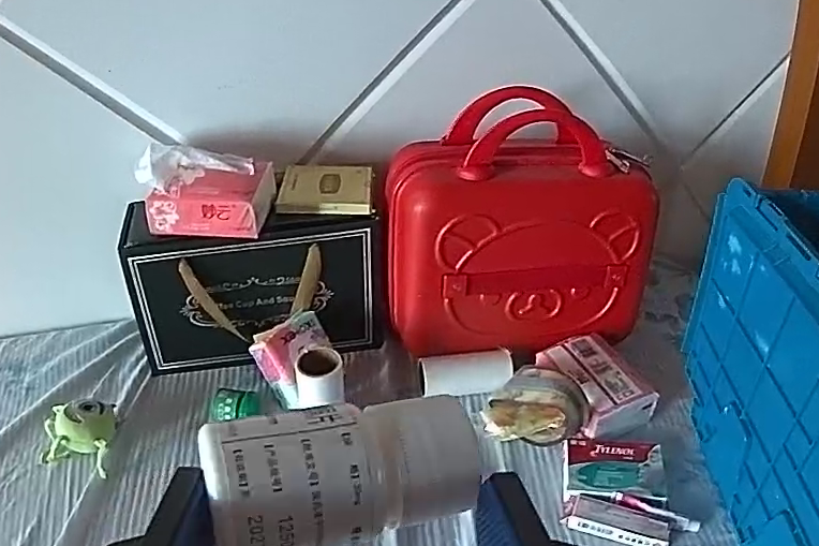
Query: What's the minimum gripper opening that fits around the white pill bottle at [332, 474]?
Result: For the white pill bottle at [332, 474], the width is 2.5 cm.
Query: Could you figure out which of the white pill bottle at [332, 474] and the red case at [523, 247] is farther away?
Result: Looking at the white pill bottle at [332, 474] and the red case at [523, 247], the one further back is the red case.
Query: depth of the black gift box at [249, 276]
Result: The black gift box at [249, 276] appears at a camera distance of 70.7 cm.
Query: Straight-line distance, the white pill bottle at [332, 474] to the red case at [523, 247]?
Result: The straight-line distance between the white pill bottle at [332, 474] and the red case at [523, 247] is 58.7 cm.
Query: Please, the length of the white pill bottle at [332, 474]?
Result: The physical length of the white pill bottle at [332, 474] comes to roughly 5.0 cm.
